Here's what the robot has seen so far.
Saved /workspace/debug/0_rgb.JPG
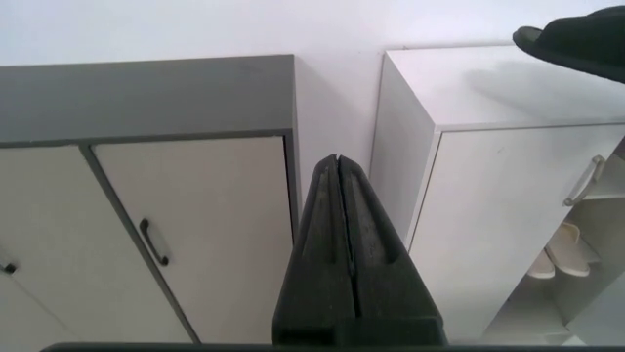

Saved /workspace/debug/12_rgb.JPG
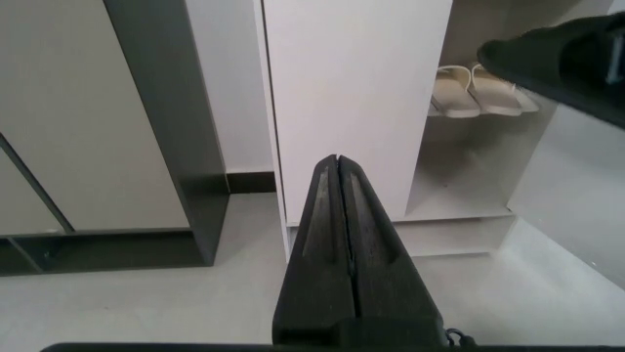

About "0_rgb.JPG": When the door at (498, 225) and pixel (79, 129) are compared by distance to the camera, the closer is pixel (79, 129).
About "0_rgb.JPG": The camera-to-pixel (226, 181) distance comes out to 0.470 m.
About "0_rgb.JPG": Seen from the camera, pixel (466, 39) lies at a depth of 0.646 m.
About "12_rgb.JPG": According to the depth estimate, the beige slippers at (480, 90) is 0.659 m from the camera.
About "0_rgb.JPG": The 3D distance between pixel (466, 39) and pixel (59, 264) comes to 0.885 m.
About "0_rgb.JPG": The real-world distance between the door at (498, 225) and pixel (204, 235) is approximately 0.502 m.
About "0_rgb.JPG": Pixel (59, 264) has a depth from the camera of 0.598 m.
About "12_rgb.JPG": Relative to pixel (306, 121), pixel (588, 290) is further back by 0.203 m.
